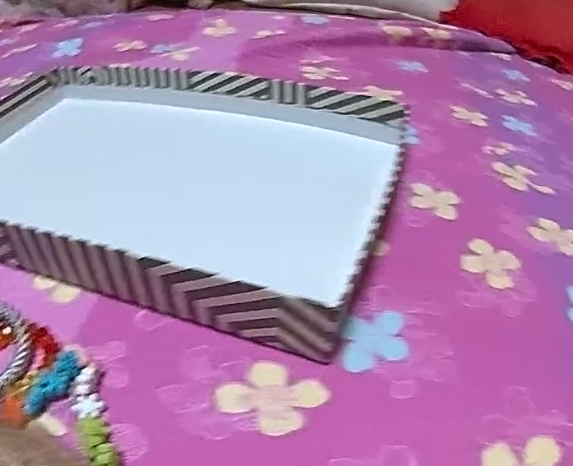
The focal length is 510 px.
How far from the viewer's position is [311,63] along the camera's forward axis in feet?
1.791

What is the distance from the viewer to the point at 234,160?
36.0cm

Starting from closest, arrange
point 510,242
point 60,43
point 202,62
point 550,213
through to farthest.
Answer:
1. point 510,242
2. point 550,213
3. point 202,62
4. point 60,43

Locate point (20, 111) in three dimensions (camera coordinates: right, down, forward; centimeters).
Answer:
(-23.3, -12.1, 41.0)

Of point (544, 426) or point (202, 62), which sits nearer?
point (544, 426)

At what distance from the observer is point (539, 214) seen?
0.337 meters

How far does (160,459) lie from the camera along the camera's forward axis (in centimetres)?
18.0

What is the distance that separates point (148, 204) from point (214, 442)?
0.175 meters

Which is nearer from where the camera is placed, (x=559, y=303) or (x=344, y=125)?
(x=559, y=303)

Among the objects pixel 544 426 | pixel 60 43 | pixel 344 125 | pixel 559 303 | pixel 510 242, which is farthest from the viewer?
pixel 60 43

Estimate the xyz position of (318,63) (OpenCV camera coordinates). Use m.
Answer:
(0.042, -0.191, 0.550)

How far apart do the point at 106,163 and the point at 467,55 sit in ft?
1.671

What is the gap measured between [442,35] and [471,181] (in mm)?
353

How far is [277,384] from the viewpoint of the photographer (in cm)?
21.4

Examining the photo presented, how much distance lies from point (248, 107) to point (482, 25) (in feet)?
1.826

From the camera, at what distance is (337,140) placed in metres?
0.389

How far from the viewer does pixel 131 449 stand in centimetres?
18.2

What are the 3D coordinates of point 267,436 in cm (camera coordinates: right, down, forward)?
(-0.6, 8.1, 19.2)

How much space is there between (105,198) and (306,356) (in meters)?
0.180

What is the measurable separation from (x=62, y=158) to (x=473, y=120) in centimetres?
36.6

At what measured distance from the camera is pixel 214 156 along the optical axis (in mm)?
364

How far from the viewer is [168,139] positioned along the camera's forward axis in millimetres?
385

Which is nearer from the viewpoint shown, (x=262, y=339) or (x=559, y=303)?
(x=262, y=339)
